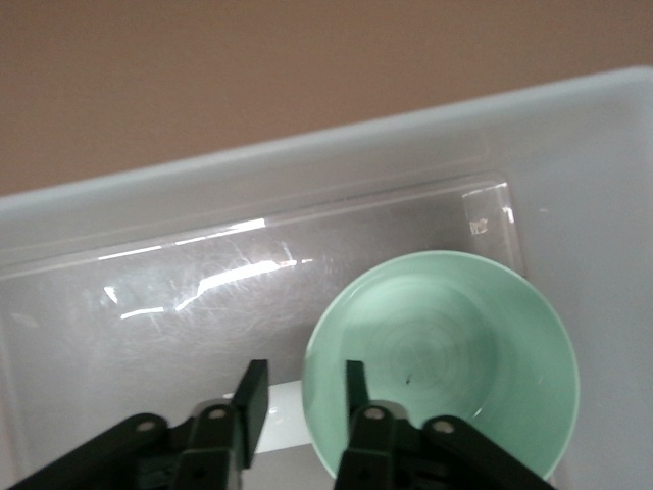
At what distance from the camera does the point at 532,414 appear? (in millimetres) 186
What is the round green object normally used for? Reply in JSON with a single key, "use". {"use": "holding food"}
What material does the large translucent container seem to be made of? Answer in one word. Plastic
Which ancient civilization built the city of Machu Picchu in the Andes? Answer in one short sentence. The Inca civilization built Machu Picchu.
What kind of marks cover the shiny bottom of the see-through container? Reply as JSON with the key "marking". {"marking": "fine scratches"}
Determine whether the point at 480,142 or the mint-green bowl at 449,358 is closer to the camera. point at 480,142
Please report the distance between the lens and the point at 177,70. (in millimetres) 219
